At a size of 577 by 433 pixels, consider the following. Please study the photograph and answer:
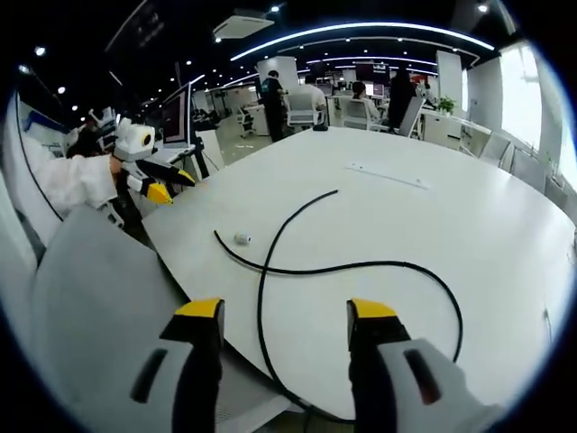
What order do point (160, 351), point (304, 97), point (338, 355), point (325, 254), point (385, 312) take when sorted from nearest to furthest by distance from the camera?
point (160, 351)
point (385, 312)
point (338, 355)
point (325, 254)
point (304, 97)

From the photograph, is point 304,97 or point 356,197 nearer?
point 356,197

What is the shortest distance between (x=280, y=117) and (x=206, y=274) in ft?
11.566

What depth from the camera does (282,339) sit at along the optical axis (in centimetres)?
21.4

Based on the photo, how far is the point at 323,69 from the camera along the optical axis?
8.879 ft

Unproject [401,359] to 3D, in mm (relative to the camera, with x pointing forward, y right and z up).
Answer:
(45, 41, -52)

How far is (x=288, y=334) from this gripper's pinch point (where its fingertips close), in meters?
0.135

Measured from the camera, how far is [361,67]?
223.5 centimetres

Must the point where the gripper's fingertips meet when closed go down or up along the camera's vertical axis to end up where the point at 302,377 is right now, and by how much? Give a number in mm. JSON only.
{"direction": "down", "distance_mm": 132}

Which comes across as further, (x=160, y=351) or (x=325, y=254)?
(x=325, y=254)

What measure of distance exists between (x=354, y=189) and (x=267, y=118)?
11.188 ft

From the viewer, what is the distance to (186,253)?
1.215ft

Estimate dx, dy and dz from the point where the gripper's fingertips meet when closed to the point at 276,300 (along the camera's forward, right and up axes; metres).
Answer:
(0.140, -0.023, -0.064)

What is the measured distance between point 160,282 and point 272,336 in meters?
0.258

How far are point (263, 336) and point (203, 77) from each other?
6.242 metres

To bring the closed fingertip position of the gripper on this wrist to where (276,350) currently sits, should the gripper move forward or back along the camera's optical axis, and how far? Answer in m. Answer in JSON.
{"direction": "forward", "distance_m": 0.077}

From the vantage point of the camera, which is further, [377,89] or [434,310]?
[377,89]

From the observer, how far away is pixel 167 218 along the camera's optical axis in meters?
0.501

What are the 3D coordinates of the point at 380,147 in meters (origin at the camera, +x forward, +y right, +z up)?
(0.734, 0.404, 0.308)

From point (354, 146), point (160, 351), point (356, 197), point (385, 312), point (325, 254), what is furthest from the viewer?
point (354, 146)

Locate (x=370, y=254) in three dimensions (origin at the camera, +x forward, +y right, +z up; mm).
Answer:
(307, 142, -66)

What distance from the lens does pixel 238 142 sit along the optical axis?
4.071 metres

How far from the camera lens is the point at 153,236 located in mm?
437

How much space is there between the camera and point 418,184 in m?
0.462

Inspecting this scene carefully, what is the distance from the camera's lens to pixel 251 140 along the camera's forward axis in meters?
3.959

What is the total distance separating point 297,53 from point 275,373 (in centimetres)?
681.0

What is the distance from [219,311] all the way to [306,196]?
41.6 cm
